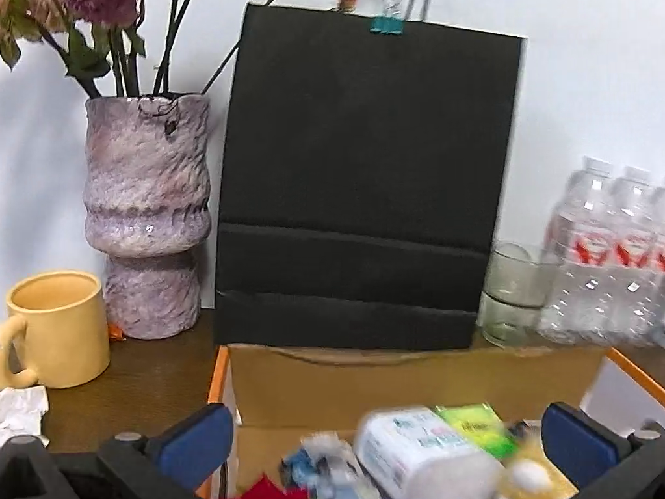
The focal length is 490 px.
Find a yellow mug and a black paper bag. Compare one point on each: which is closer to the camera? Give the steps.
Yellow mug: pixel (56, 332), depth ≈ 33.0 cm
Black paper bag: pixel (366, 146), depth ≈ 40.8 cm
Compare the depths: 33.0 < 40.8
Closer: yellow mug
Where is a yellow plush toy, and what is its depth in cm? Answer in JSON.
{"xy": [533, 484], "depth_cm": 26.3}
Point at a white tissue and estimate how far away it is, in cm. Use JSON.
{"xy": [17, 410], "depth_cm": 28.3}
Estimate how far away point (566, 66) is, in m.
0.496
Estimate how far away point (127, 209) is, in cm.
38.2
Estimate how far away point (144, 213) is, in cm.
39.2
